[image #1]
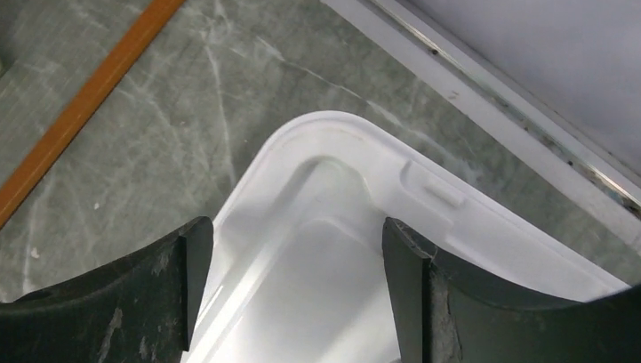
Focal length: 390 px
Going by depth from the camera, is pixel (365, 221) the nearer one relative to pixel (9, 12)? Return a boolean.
True

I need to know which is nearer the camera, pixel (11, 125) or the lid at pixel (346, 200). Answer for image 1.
The lid at pixel (346, 200).

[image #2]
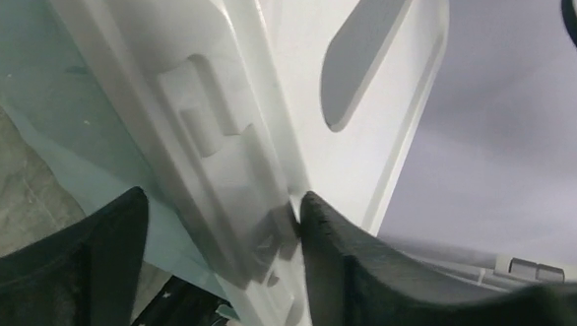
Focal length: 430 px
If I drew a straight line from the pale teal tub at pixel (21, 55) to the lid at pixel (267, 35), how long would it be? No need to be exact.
Approximately 90mm.

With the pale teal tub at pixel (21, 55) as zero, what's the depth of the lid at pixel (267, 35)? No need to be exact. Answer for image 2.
Approximately -24mm.

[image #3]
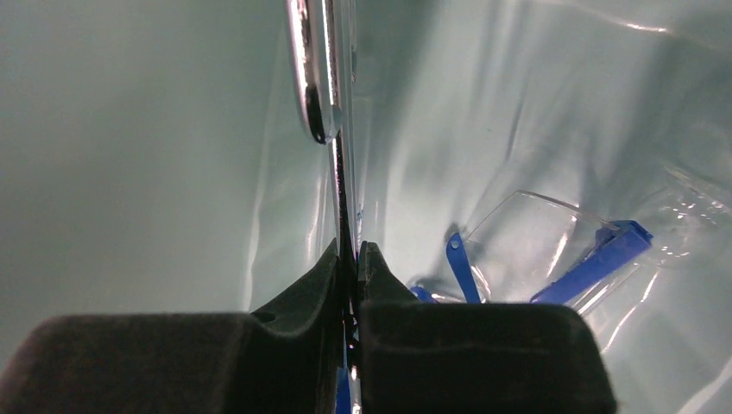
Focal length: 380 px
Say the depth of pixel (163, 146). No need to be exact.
Approximately 185mm.

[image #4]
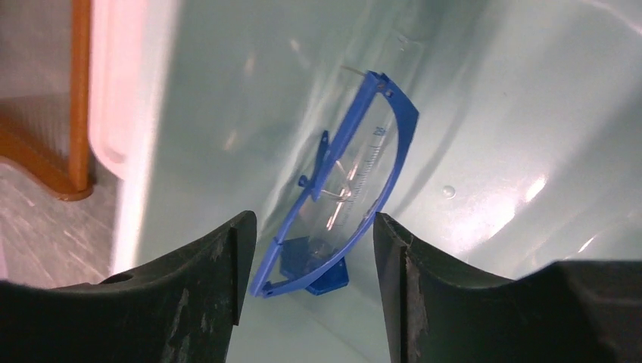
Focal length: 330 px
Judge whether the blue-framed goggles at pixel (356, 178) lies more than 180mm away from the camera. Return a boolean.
True

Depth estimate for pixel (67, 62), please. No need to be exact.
Approximately 314mm.

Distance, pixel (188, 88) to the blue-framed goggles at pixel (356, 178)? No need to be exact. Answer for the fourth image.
Approximately 152mm.

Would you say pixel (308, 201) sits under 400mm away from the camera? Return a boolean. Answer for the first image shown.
True

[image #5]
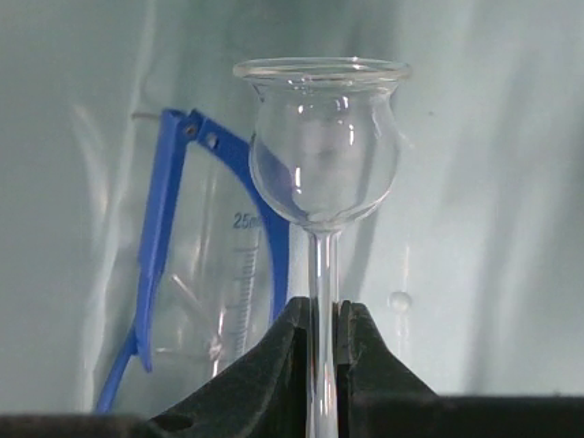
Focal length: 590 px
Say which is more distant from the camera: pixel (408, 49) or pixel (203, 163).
Pixel (203, 163).

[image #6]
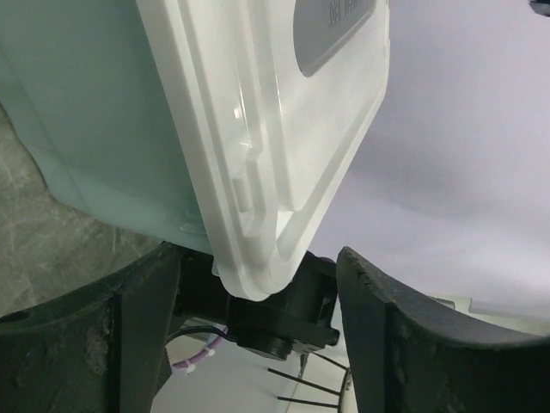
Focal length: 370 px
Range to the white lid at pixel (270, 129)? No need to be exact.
Approximately 145mm.

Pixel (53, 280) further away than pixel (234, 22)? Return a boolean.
True

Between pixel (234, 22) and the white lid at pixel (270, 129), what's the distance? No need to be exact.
Approximately 41mm.

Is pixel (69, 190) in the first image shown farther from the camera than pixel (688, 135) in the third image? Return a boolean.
True

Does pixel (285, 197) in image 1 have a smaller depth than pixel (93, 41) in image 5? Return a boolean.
True

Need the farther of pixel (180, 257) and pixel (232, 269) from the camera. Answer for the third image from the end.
Pixel (232, 269).

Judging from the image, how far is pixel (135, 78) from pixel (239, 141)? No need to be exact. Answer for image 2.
Approximately 33mm.

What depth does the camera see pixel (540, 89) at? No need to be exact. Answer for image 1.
Approximately 306mm.

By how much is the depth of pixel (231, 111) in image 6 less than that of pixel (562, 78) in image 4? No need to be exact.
36mm.

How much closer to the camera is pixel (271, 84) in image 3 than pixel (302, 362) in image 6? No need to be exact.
545mm.

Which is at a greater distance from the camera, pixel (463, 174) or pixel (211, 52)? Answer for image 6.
Pixel (463, 174).

